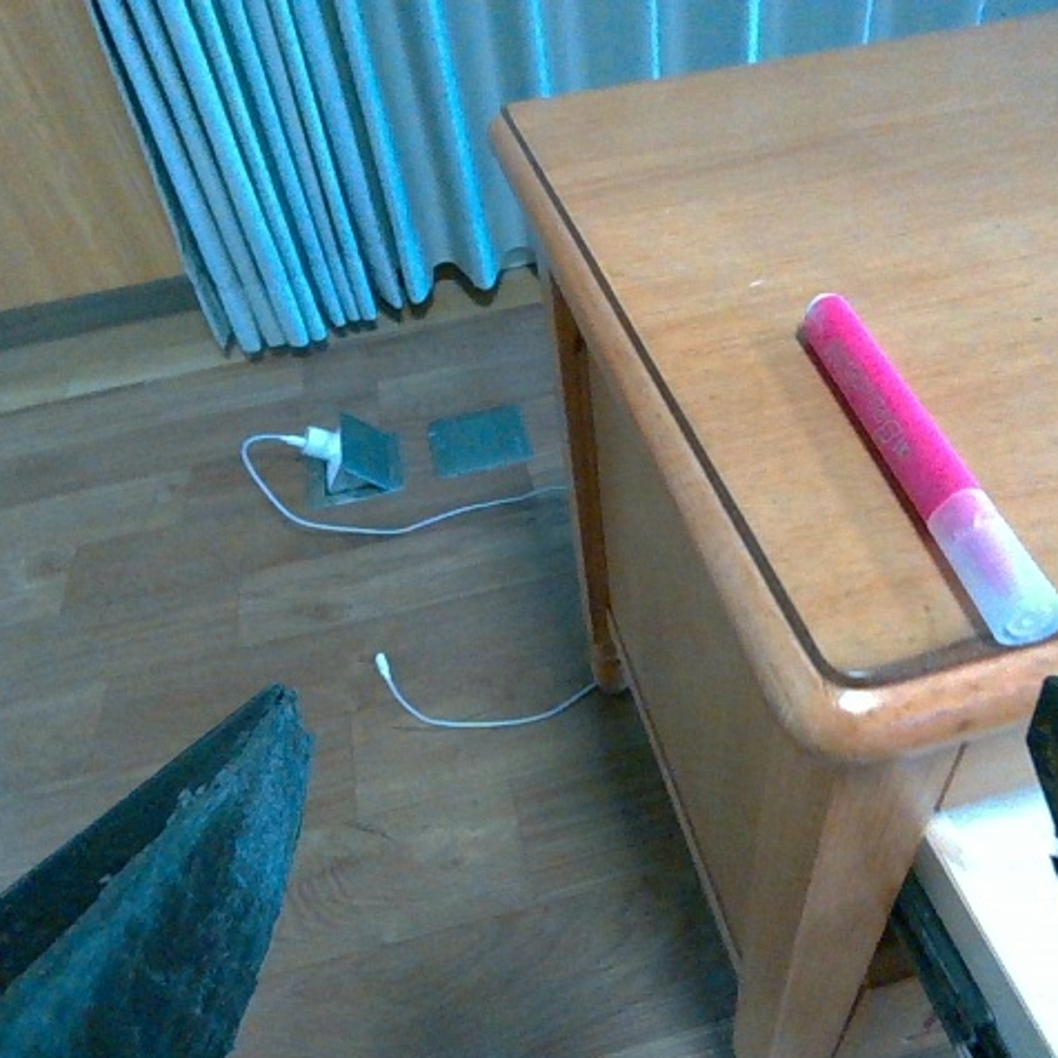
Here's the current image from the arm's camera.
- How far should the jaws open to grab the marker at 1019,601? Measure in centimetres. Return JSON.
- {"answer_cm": 1.6}
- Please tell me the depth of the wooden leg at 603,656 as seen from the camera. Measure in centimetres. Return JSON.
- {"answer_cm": 78.8}
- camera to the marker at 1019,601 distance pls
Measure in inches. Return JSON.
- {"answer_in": 7.6}
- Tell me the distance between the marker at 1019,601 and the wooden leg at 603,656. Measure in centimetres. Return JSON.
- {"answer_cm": 60.6}
